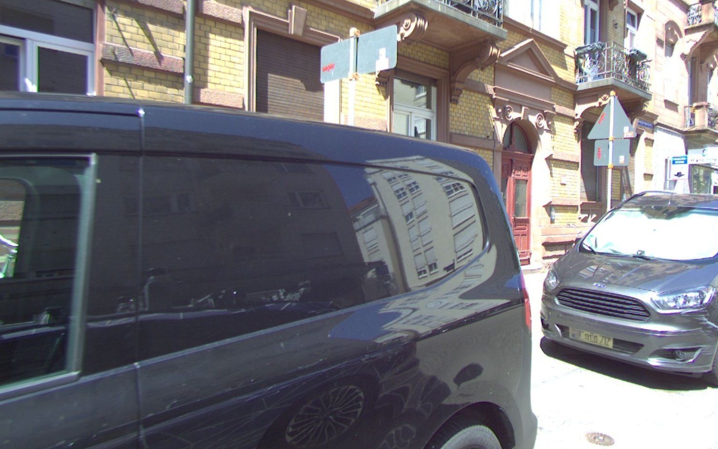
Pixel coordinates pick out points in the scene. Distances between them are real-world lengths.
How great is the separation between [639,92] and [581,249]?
911 centimetres

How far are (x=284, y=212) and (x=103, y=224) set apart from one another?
477mm

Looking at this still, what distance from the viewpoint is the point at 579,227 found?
205 inches

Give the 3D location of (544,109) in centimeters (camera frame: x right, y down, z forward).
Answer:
(427, -254, 1055)

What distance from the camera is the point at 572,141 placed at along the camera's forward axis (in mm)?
11534

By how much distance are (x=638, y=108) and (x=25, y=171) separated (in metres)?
13.7

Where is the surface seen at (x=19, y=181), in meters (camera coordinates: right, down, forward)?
(-0.73, -0.09, 1.06)

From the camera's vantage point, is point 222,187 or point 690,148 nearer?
point 222,187

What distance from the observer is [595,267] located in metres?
4.23

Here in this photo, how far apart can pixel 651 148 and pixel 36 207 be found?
1675 cm

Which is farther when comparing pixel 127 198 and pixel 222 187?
pixel 222 187

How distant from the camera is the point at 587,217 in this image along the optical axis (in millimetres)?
5285

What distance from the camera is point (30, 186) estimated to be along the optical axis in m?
1.05

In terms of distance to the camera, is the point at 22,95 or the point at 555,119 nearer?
the point at 22,95

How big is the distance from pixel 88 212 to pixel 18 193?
0.44ft

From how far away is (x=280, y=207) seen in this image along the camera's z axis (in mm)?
1448

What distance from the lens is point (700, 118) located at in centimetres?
1553

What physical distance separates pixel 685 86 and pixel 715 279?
52.1 feet

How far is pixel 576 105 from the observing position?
11.2 metres

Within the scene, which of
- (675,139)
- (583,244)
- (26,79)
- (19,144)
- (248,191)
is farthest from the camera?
(675,139)

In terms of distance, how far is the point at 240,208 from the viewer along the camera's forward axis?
136 cm

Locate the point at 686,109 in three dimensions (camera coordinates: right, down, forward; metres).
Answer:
(11.74, -3.95, 16.20)

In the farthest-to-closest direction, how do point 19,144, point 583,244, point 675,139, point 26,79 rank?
1. point 675,139
2. point 583,244
3. point 26,79
4. point 19,144
